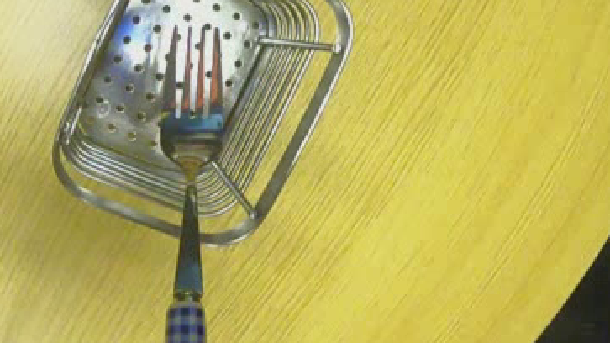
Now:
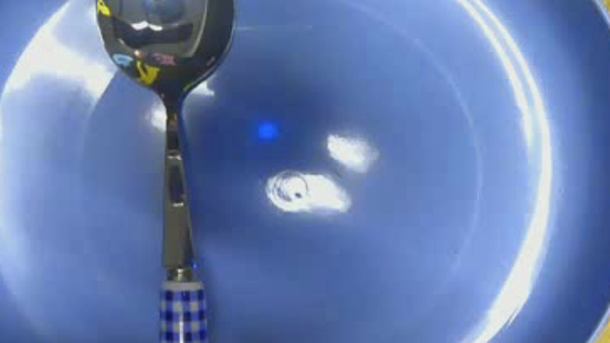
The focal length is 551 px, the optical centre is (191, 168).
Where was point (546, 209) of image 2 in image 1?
out of view
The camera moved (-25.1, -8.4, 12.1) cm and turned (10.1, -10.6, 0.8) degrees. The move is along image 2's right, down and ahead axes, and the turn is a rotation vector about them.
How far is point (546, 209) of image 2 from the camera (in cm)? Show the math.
In image 1: out of view, so can't triangulate
Depth by eye ~ 13.7 cm
